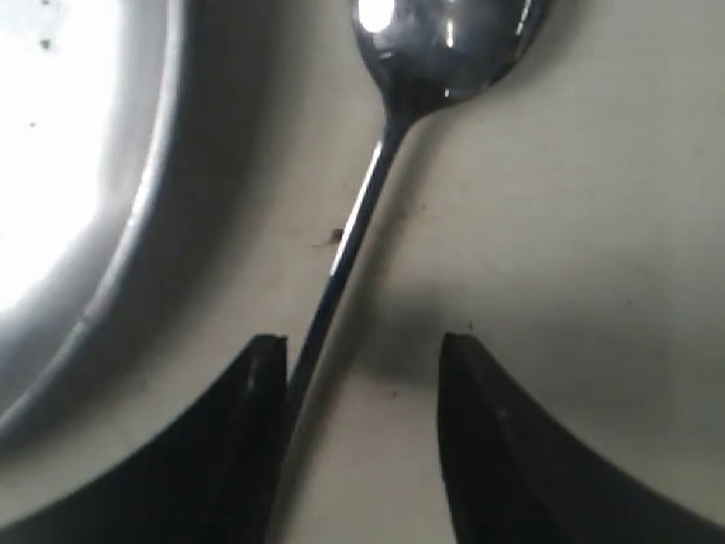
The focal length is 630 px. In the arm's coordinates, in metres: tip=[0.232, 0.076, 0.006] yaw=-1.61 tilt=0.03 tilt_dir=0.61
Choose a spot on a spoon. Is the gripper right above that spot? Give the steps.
Spoon: pixel (396, 125)
Going straight down, the gripper lands at: (366, 331)
Error right in the picture ≈ 0.004 m
Error up in the picture ≈ 0.046 m
Picture right, in the arm's axes = (cos(yaw), sin(yaw)) = (cos(-1.61), sin(-1.61)) = (-0.039, -0.999)
Picture up, in the arm's axes = (-sin(yaw), cos(yaw)) = (0.999, -0.039)
Move = error right · picture right + error up · picture up = 0.004 · (-0.039, -0.999) + 0.046 · (0.999, -0.039) = (0.046, -0.006) m
New position = tip + move = (0.232, 0.076) + (0.046, -0.006) = (0.278, 0.070) m
Distance to move = √(0.046² + (-0.006)²) = 0.046 m
Lined up (within 0.02 m)? 0.046 ≥ 0.02, so no
